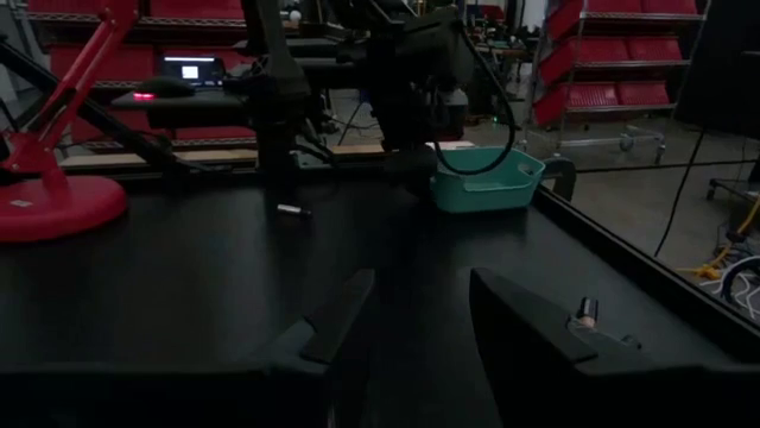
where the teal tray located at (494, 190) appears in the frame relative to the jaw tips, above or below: above
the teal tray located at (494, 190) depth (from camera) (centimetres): 49.8
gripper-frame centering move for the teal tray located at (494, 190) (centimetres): 13.2 right / 8.9 down
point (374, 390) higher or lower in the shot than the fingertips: lower
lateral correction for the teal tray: right
